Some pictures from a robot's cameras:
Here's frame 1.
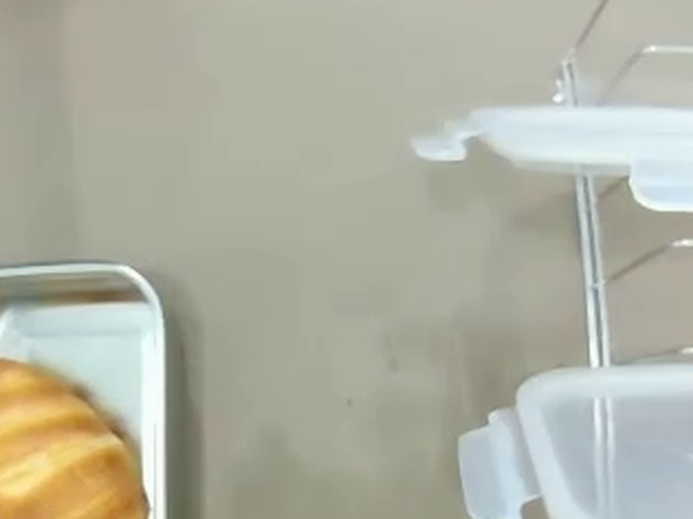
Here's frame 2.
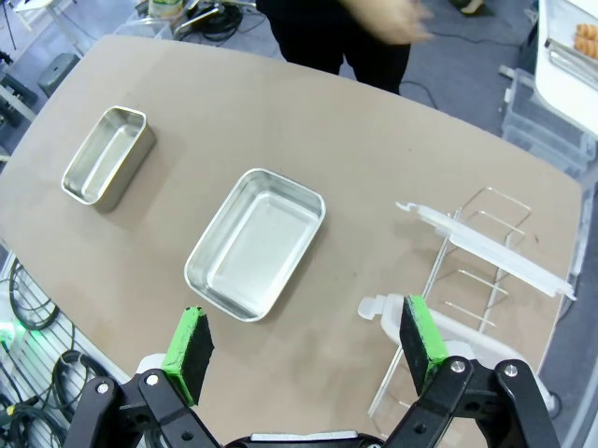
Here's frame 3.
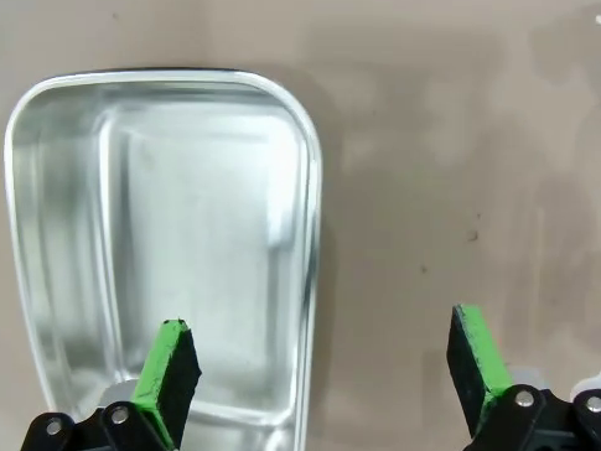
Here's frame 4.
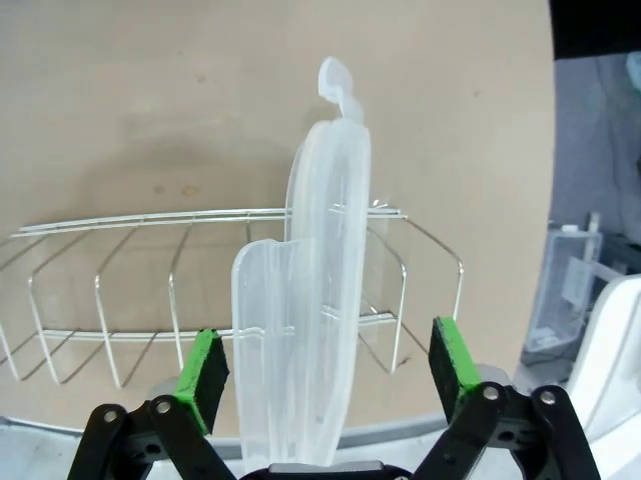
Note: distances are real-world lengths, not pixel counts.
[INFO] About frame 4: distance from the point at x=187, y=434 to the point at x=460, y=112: 275 mm
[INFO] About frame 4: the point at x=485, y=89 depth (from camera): 256 mm
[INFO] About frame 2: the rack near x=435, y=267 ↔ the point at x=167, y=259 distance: 386 mm
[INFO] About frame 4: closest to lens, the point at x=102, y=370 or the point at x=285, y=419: the point at x=285, y=419
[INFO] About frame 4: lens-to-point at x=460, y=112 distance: 257 mm
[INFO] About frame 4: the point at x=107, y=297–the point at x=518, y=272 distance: 356 mm
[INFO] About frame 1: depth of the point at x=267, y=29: 403 mm
